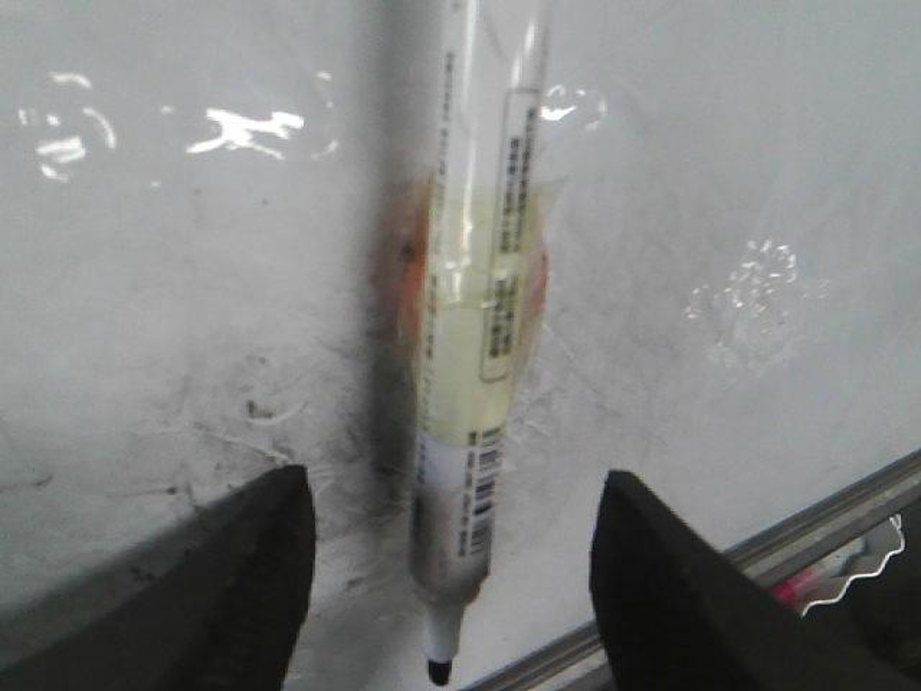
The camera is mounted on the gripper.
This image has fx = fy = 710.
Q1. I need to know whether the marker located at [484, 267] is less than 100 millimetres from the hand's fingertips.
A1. yes

